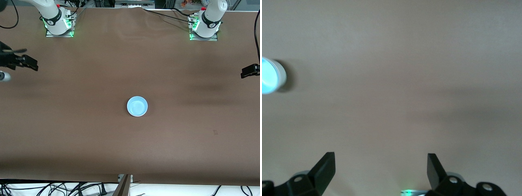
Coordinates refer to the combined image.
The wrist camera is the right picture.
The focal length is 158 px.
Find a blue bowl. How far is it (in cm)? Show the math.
Location: (267, 76)
Endpoints: (274, 60), (274, 91)
Apparent size = 91 - 60 = 31 px
True size ≈ 10.7 cm
Depth = focal length · true size / apparent size = 158 · 10.7 / 31 = 54.5 cm
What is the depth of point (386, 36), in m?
0.518
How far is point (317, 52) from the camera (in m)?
0.545
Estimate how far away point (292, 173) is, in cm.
68.5
